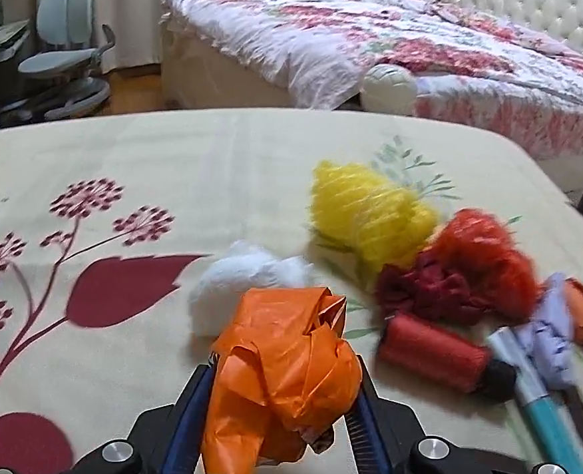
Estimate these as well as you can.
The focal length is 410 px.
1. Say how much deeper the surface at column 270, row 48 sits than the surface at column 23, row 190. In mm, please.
Something like 543 mm.
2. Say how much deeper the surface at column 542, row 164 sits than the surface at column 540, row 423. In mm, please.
Something like 885 mm.
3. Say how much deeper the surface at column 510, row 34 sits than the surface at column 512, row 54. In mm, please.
Something like 439 mm.
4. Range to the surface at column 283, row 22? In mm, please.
Roughly 926 mm from the viewpoint.
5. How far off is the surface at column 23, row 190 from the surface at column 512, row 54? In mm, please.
Approximately 1379 mm.
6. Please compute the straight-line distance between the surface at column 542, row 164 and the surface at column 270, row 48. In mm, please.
About 833 mm apart.
